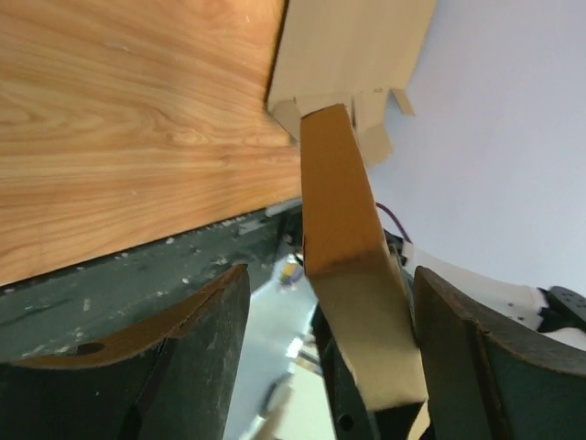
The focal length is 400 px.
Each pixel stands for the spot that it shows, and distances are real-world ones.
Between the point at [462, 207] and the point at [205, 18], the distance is 688 mm.
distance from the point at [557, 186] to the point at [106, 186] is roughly 778 mm
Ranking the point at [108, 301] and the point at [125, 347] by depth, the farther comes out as the point at [108, 301].
